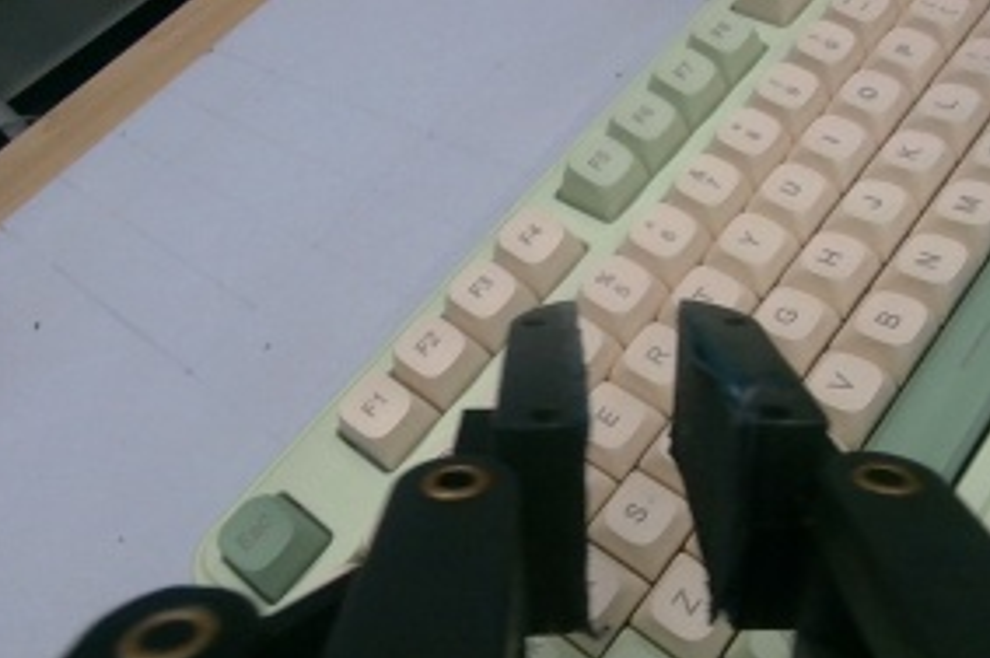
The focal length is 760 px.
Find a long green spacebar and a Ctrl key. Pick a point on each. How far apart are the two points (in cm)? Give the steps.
Long green spacebar: pixel (956, 390), depth: about 15.5 cm
Ctrl key: pixel (271, 537), depth: about 16.3 cm
Gap in the image plane: about 14.7 cm
Depth gap = 16.3 - 15.5 = 0.8 cm
Distance = sqrt(gap in the image plane^2 + depth gap^2) = sqrt(14.7^2 + 0.8^2) = 14.7 cm
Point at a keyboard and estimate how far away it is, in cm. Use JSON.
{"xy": [900, 173], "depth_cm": 18.4}
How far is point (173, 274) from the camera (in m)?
0.276
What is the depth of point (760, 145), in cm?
19.3
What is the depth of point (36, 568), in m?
0.222
